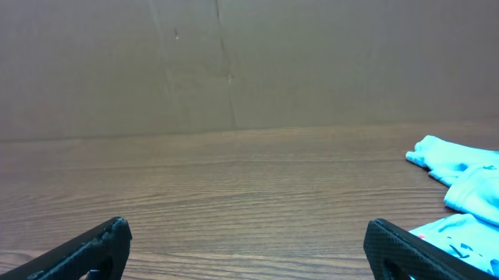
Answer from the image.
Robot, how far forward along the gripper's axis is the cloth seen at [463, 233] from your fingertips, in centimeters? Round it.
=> 15
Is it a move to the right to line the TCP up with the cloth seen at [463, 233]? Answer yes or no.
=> yes
